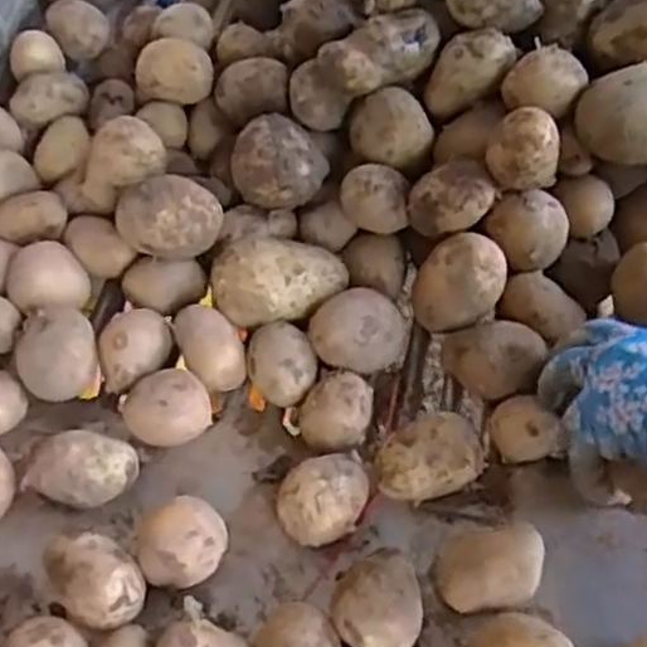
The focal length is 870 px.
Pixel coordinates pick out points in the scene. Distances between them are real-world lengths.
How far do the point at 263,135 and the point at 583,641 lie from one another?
390 mm

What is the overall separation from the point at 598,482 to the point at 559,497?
2.61 inches

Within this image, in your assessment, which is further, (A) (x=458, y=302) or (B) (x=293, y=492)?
(A) (x=458, y=302)

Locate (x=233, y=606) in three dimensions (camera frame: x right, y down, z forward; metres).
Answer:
(-0.054, 0.170, 0.520)

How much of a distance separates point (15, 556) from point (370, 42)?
41.9cm

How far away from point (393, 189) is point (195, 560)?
0.278m

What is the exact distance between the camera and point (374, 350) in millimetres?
570

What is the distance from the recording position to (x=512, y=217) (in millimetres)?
571

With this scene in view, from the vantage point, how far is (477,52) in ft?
1.986

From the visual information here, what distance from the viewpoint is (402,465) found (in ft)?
1.716

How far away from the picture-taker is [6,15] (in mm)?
762

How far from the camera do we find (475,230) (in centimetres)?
58.4

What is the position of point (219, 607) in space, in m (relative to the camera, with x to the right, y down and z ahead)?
(-0.063, 0.172, 0.524)

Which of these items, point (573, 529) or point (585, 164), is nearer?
point (573, 529)

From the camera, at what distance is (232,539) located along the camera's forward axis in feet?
1.766

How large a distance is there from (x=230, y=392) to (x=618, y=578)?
27.8 cm

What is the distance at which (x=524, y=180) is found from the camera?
21.89 inches

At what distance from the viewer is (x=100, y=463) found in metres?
0.533

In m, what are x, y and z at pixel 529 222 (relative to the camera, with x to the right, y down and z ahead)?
(0.135, -0.067, 0.566)

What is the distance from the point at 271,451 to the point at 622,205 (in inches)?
12.39

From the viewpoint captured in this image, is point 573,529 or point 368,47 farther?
point 368,47
